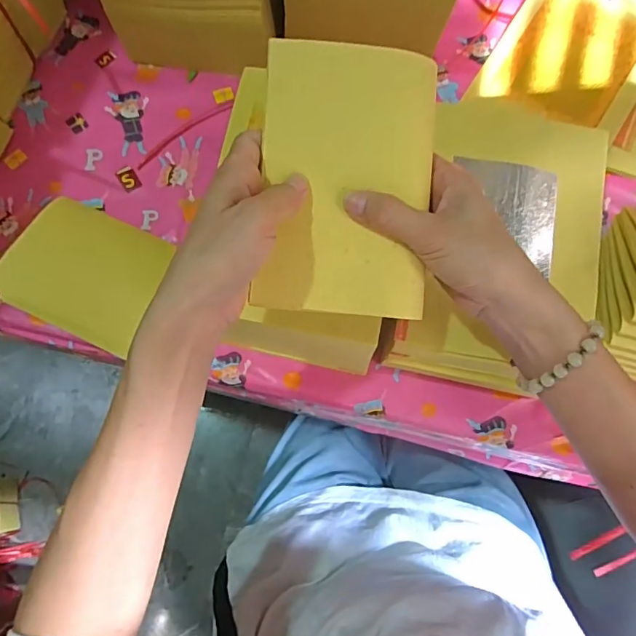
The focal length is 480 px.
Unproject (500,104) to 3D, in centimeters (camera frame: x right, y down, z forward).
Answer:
(19.5, -22.9, 51.7)

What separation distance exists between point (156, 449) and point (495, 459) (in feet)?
1.115

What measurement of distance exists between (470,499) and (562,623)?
0.470 feet

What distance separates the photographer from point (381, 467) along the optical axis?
0.641 metres

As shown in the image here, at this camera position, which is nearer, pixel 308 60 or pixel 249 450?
pixel 308 60

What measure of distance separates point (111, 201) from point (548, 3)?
53.2cm

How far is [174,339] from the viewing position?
25.7 cm

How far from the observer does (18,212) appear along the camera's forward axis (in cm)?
48.6

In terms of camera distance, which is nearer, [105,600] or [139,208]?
[105,600]

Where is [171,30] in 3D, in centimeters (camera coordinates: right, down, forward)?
(-15.2, -29.9, 50.1)

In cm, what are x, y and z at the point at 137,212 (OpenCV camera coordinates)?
(-18.4, -10.8, 49.1)

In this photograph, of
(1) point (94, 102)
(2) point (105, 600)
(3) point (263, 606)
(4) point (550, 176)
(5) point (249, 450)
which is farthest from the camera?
(5) point (249, 450)

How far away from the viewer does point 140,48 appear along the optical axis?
1.703 feet

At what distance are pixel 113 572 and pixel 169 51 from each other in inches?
19.75

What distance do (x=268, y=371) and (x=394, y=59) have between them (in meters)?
0.276

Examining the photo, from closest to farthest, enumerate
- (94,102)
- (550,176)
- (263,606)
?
(550,176) → (263,606) → (94,102)

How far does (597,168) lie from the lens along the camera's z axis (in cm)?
41.9

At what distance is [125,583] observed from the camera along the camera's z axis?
27.6cm

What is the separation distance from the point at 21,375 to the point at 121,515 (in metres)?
1.101

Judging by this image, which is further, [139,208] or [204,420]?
[204,420]

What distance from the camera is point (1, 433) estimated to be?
3.795ft

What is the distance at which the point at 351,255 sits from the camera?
1.005 ft

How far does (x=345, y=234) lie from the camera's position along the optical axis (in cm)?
30.7
